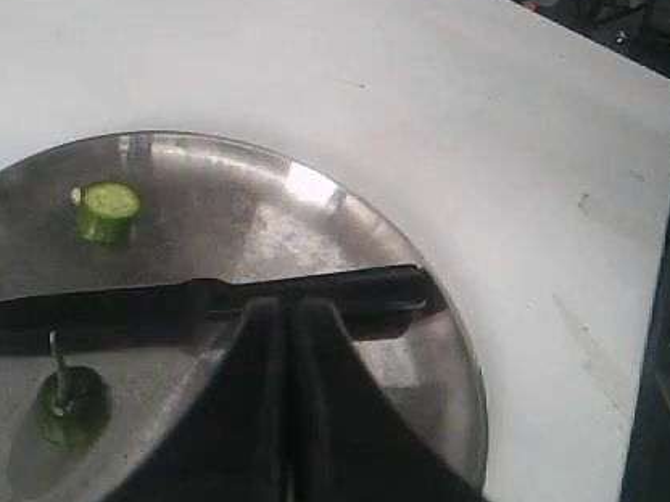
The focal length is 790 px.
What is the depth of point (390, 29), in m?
0.61
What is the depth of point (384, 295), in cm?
39.7
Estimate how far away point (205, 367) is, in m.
0.35
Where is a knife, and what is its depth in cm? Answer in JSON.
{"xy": [380, 301], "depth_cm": 39.3}
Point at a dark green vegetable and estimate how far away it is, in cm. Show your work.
Position in the image: (73, 406)
Opposite edges: (42, 386), (108, 401)
Span in pixels = sqrt((108 - 42)^2 + (401 - 386)^2) = 68 px
Real span: about 2.7 cm
Depth = focal length * real span / span in pixels = 790 * 2.7 / 68 = 31.4 cm
